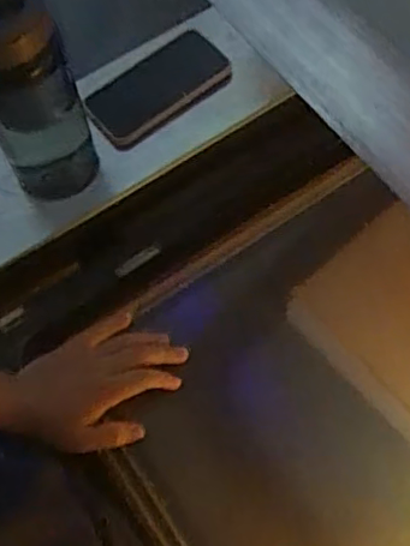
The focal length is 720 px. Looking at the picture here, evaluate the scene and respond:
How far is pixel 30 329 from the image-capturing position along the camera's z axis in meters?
0.732

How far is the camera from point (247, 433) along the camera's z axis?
97.2 cm

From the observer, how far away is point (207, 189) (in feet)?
2.483

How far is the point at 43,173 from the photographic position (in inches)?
28.51

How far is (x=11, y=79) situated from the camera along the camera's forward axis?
575 mm

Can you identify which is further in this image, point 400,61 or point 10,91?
point 10,91

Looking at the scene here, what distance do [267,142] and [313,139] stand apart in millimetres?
48

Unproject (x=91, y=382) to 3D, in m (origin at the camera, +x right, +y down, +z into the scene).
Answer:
(-0.102, 0.098, 0.654)

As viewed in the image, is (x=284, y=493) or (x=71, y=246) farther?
(x=284, y=493)

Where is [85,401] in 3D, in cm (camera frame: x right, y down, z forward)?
(-10.6, 11.4, 64.5)

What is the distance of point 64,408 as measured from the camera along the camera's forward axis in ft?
2.085

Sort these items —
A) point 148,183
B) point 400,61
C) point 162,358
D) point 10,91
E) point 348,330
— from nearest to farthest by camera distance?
point 400,61 < point 10,91 < point 162,358 < point 148,183 < point 348,330

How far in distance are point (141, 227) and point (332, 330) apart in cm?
32.5

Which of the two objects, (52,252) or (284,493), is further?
(284,493)

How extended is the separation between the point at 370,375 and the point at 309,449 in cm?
13.4

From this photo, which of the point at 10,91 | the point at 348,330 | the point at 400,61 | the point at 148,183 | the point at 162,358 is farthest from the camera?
the point at 348,330

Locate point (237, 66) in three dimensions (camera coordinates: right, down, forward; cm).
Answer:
(3.6, -22.8, 78.1)

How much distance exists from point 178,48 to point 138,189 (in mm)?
168

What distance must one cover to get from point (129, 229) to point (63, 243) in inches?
2.71

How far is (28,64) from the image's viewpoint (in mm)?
552

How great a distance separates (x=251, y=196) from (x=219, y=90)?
12.2 cm

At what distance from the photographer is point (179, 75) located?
0.770 metres

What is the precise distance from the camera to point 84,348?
68.0 cm
